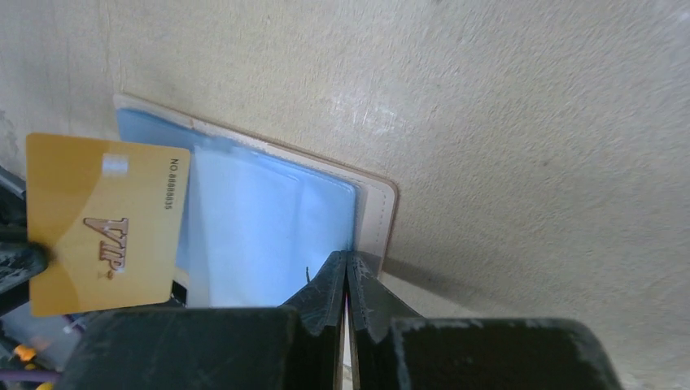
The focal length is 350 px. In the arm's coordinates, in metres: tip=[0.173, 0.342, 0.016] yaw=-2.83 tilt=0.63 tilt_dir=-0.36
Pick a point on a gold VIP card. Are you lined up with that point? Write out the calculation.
Gold VIP card: at (106, 186)
Where the gripper would land if lowered straight down: (355, 254)
Error right in the image ≈ -0.091 m
Error up in the image ≈ 0.030 m
Image right, in the arm's axes = (cos(yaw), sin(yaw)) = (cos(-2.83), sin(-2.83)) = (-0.952, -0.307)
Image up, in the arm's axes = (-sin(yaw), cos(yaw)) = (0.307, -0.952)
Move = error right × image right + error up × image up = -0.091 × (-0.952, -0.307) + 0.030 × (0.307, -0.952) = (0.096, -0.001) m
Goal = tip + move = (0.173, 0.342) + (0.096, -0.001) = (0.269, 0.341) m
Length of the move = √(0.096² + (-0.001)²) = 0.096 m
Lined up (within 0.02 m)? 0.096 ≥ 0.02, so no
